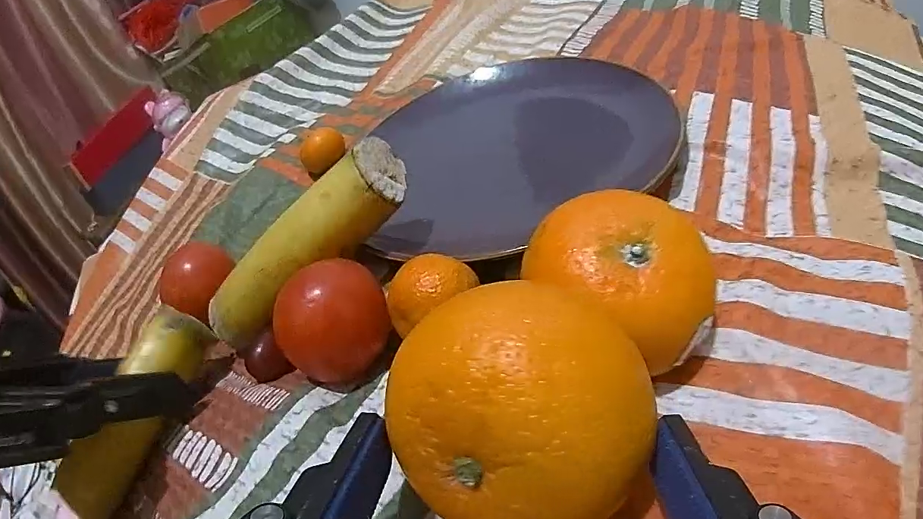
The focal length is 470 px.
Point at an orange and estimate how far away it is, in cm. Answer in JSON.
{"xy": [520, 413], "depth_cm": 9.1}
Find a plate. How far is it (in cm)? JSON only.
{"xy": [503, 143], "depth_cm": 25.4}
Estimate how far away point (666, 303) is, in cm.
12.8
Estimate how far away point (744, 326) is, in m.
0.152
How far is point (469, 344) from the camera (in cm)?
9.7
